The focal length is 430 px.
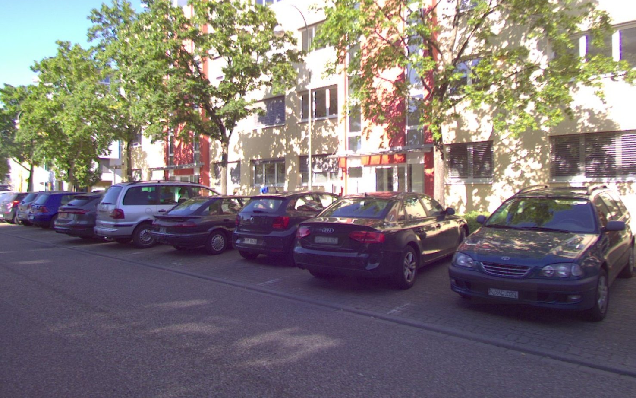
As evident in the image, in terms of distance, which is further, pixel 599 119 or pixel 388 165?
pixel 388 165

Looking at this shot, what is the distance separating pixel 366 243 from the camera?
6.00m

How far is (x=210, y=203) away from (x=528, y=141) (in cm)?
1181

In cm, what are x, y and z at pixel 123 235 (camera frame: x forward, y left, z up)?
(1082, 491, -89)

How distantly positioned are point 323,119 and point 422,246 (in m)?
15.9

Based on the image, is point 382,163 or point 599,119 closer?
point 599,119

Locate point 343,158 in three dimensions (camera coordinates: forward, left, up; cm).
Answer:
(1942, -115, 179)

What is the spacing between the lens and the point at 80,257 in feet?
33.1

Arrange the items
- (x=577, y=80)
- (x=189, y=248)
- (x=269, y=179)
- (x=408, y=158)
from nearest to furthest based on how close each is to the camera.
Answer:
(x=189, y=248) → (x=577, y=80) → (x=408, y=158) → (x=269, y=179)

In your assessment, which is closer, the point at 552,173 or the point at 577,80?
the point at 577,80

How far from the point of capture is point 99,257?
1041cm

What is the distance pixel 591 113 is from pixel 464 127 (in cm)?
430

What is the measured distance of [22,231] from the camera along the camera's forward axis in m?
16.9

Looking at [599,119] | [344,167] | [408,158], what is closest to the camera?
[599,119]

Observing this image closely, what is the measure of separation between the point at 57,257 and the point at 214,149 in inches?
722

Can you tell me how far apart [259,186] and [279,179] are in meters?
1.49

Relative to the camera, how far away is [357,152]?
19998 mm

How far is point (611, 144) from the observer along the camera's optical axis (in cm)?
1427

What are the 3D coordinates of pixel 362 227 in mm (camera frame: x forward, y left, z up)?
(6131, -634, -384)

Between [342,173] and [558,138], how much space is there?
9.09 m

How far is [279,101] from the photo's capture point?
24.3m

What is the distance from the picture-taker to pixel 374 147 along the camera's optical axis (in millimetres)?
19379

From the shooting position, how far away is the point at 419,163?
1817 cm
